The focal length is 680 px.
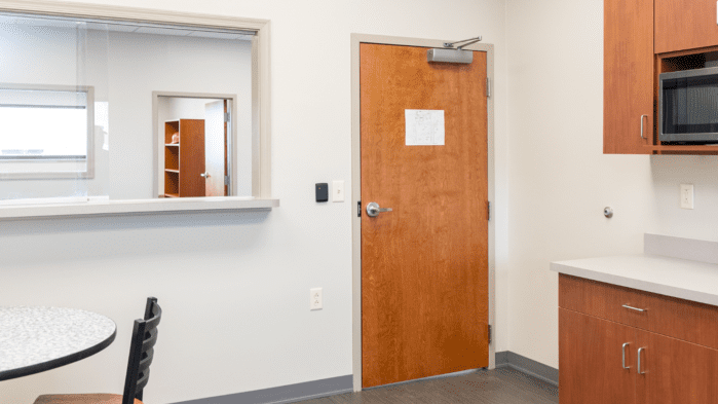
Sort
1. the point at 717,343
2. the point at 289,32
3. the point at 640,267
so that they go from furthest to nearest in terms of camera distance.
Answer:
the point at 289,32
the point at 640,267
the point at 717,343

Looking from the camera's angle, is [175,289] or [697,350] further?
[175,289]

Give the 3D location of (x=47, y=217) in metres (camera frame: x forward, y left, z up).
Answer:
(3.05, 1.40, -0.07)

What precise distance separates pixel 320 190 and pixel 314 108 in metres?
0.45

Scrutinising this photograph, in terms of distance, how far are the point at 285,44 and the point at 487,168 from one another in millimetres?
1481

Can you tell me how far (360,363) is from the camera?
12.7ft

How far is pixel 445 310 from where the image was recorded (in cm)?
408

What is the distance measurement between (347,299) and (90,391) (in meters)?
1.38

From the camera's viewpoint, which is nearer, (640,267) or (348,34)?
(640,267)

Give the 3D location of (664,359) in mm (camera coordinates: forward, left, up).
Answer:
(2617, -1157, -594)

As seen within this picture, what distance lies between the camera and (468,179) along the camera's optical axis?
4143 millimetres

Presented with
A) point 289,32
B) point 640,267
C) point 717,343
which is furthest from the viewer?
point 289,32

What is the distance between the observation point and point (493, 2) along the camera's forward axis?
4184 mm

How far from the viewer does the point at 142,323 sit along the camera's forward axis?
2146 millimetres

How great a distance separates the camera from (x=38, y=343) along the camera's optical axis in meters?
2.02

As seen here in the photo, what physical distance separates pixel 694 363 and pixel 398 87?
210cm

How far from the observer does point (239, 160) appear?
5.24 metres

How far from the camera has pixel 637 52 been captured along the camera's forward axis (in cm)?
294

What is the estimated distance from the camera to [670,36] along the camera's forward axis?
2785 millimetres

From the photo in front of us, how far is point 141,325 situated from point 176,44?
4225 mm

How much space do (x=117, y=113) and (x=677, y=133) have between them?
4.49 meters

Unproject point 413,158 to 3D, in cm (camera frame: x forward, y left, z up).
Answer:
(396, -32, 25)
